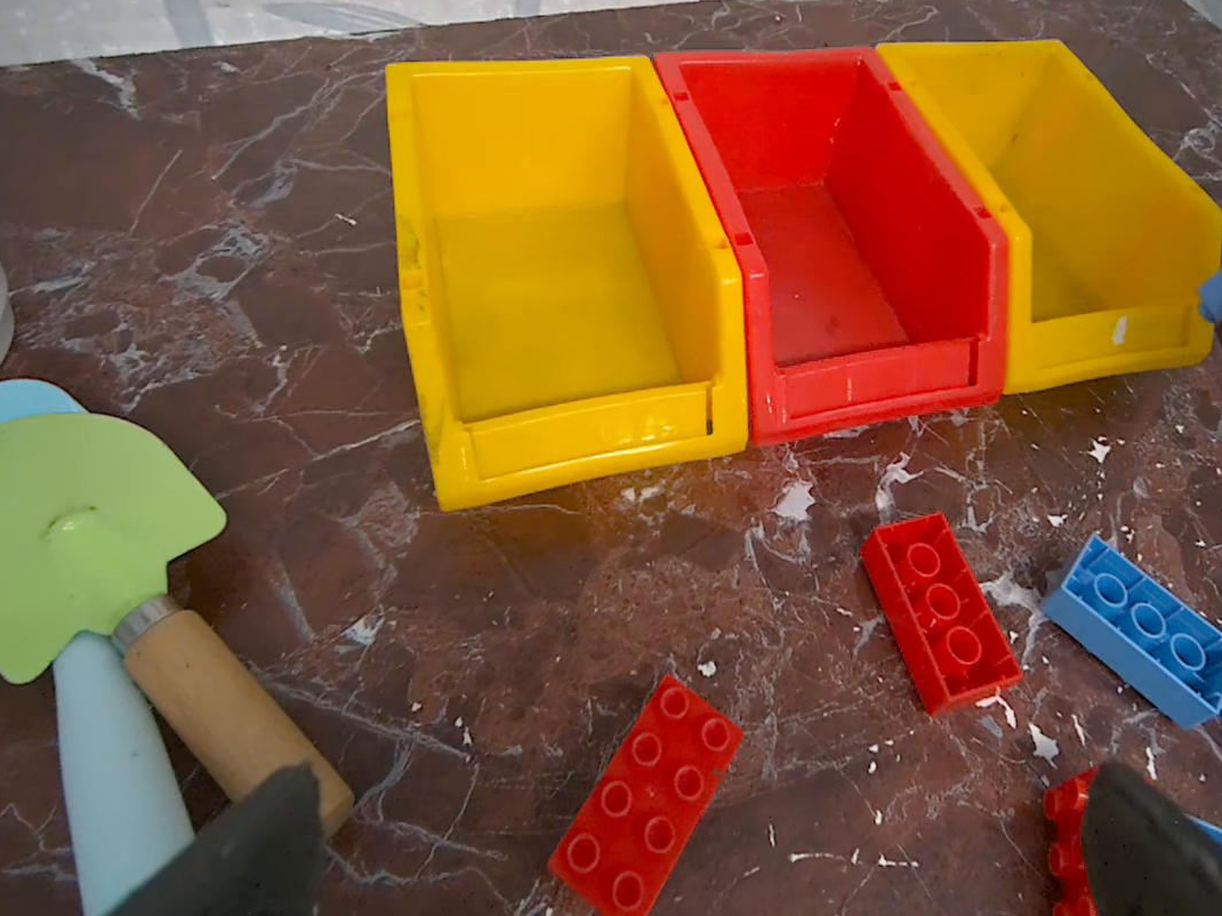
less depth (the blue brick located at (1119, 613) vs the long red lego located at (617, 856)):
the long red lego
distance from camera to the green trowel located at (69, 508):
26 cm
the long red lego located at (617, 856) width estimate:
3 cm
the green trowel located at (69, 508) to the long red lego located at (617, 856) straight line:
21 cm
